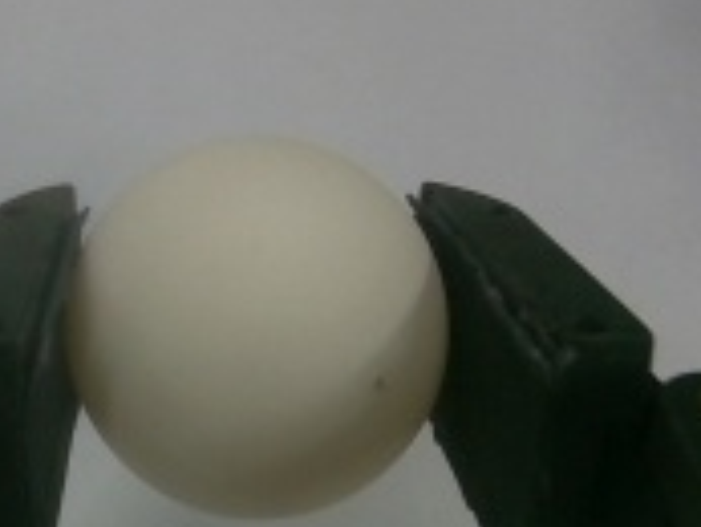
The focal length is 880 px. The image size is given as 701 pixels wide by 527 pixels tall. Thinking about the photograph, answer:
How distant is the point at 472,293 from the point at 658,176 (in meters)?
0.209

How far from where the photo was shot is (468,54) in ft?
0.881

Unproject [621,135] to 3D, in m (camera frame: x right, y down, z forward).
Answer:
(0.076, -0.038, 0.274)

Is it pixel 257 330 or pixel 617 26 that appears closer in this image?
pixel 257 330

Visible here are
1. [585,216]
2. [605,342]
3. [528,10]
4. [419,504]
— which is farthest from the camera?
[528,10]

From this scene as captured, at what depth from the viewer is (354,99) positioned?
24.4 centimetres

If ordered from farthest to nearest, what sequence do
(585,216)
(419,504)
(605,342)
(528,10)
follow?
(528,10), (585,216), (419,504), (605,342)

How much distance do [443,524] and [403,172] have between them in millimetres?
89

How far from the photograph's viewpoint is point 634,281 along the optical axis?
0.813ft

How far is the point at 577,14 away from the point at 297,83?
10.5cm

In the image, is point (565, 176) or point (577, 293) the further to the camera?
point (565, 176)

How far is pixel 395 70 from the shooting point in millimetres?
255

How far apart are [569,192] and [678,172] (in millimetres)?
39

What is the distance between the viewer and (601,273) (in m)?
0.245

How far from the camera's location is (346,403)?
2.88 inches

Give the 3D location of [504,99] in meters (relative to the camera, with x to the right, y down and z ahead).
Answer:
(0.043, -0.047, 0.264)

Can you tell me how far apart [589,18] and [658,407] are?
0.819ft

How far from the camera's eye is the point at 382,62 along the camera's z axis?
0.835ft

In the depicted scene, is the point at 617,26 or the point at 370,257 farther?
the point at 617,26

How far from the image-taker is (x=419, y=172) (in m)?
0.240

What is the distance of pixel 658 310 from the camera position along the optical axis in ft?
0.807

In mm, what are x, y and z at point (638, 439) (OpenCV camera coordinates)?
(20, 12, 70)

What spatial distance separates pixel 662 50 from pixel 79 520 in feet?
0.758
